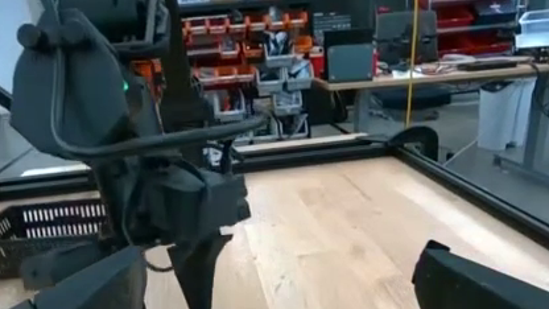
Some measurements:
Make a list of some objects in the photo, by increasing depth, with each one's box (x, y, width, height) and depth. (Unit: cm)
- white plastic basket: [272, 91, 30, 25], 231.5 cm
- black office chair: [375, 11, 76, 109], 272.0 cm
- white trash can: [478, 78, 58, 73], 311.3 cm
- red storage bin: [436, 7, 39, 22], 400.4 cm

